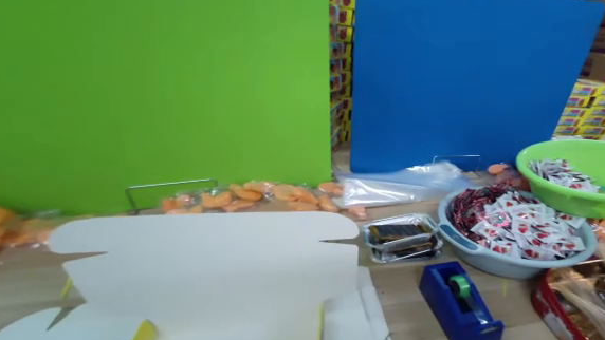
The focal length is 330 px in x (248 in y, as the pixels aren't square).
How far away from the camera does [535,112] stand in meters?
0.78

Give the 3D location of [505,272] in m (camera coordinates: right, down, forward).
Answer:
(0.340, 0.239, 0.492)

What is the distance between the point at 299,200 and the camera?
2.517ft

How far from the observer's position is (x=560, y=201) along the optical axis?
20.69 inches

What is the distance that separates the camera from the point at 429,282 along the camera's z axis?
47.1 cm

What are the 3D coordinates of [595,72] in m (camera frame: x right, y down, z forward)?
(2.780, -1.292, 2.554)

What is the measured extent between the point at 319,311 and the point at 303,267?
0.279ft

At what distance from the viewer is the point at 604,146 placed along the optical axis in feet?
1.87

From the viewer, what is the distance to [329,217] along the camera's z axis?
0.37 metres

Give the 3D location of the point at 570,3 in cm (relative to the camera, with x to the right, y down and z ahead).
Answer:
(59.8, -51.7, 62.4)

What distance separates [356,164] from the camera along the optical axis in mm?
893

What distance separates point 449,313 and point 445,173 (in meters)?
0.58

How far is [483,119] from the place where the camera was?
0.80m

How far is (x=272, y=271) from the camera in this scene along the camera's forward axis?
41.6cm
